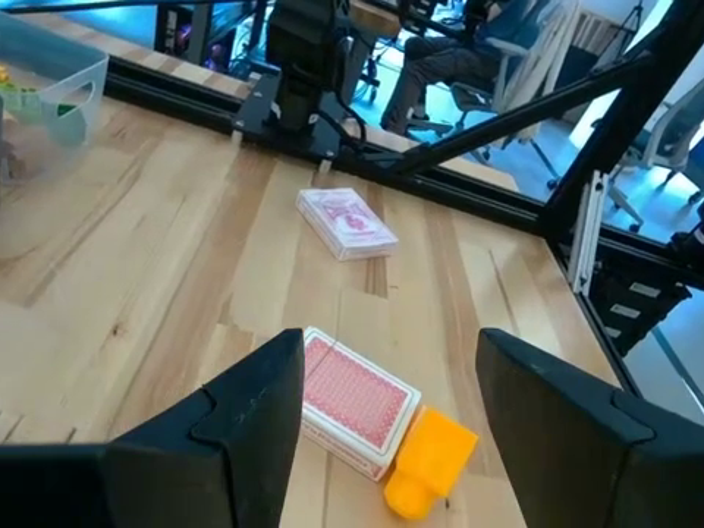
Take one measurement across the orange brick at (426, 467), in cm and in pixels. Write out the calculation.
Real size ≈ 3.5 cm
Opposite edges: (398, 452), (455, 484)
Apparent size = √((455 − 398)² + (484 − 452)²) = 65 px
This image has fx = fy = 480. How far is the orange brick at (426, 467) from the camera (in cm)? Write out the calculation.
Depth = focal length × real size / apparent size = 480 × 3.5 / 65 = 25.8 cm
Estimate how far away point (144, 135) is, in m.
0.495
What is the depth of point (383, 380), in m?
0.320
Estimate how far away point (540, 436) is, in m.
0.078
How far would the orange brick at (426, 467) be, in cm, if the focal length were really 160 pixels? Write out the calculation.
Depth = focal length × real size / apparent size = 160 × 3.5 / 65 = 8.6 cm
